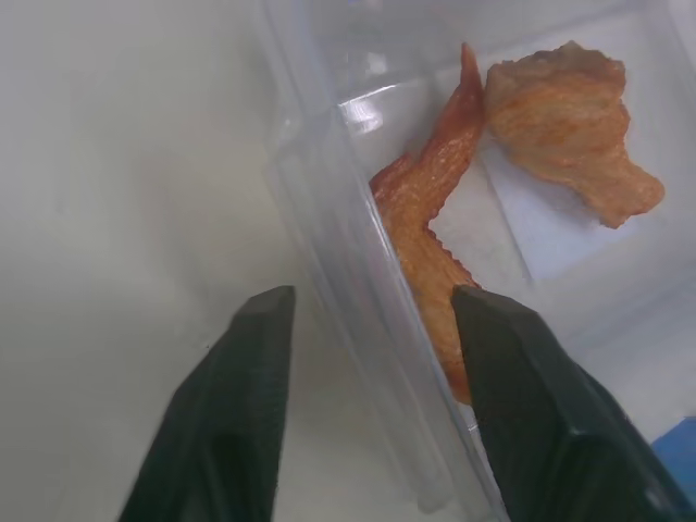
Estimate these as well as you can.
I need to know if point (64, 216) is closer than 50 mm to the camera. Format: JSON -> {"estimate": false}
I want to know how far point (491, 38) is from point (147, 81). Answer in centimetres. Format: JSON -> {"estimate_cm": 11.6}
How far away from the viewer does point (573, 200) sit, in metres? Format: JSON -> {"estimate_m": 0.161}
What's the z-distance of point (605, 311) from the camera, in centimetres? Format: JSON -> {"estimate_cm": 16.4}
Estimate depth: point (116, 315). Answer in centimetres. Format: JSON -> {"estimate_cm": 11.5}
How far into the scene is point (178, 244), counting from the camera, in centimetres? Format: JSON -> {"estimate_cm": 12.0}
